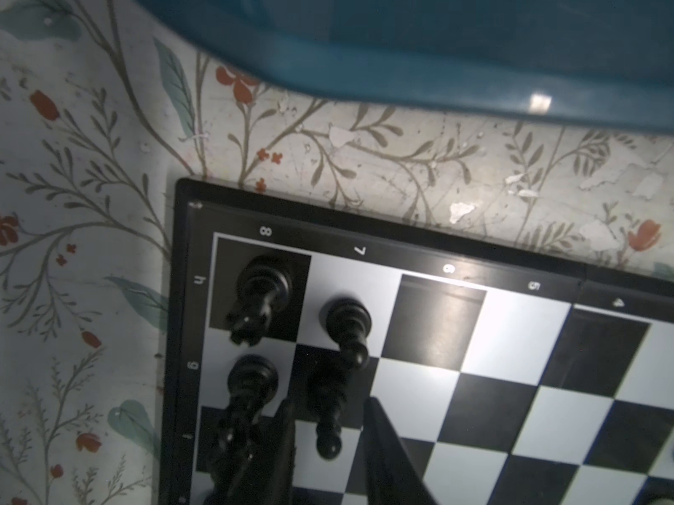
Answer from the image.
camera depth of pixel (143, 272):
11.1 cm
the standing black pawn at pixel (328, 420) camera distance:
9.4 cm
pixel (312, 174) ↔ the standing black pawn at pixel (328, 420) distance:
8.0 cm
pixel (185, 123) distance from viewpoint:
9.8 cm
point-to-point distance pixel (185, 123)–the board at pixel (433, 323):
11.1 cm
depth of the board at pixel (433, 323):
10.4 cm
